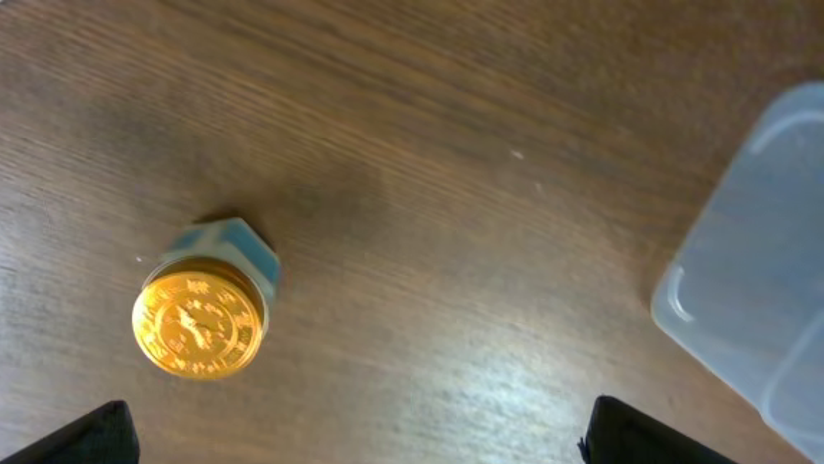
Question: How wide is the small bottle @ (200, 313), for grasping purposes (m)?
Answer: 0.04m

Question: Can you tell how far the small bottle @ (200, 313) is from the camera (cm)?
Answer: 14cm

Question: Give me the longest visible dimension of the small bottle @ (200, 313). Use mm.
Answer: 60mm

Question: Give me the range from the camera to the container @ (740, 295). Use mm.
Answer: 220mm

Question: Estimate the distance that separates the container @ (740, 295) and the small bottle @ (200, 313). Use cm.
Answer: 24cm

